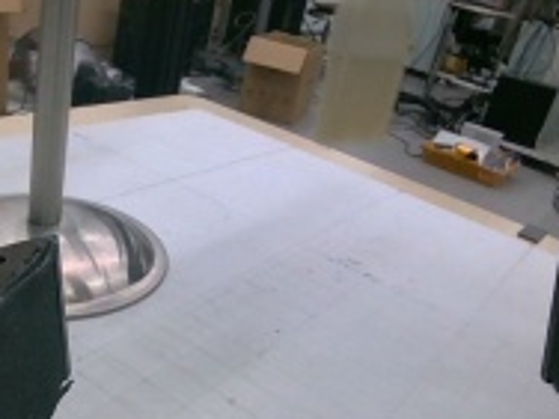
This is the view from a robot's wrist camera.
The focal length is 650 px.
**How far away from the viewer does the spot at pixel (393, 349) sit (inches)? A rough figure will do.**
about 15 inches

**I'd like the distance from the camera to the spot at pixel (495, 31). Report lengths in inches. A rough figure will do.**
about 155 inches

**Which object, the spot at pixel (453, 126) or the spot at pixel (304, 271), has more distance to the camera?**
the spot at pixel (453, 126)

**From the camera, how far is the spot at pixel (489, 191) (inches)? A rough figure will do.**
about 110 inches

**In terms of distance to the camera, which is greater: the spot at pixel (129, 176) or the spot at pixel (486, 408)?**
the spot at pixel (129, 176)

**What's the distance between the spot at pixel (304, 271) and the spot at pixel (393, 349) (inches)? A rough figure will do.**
about 3 inches

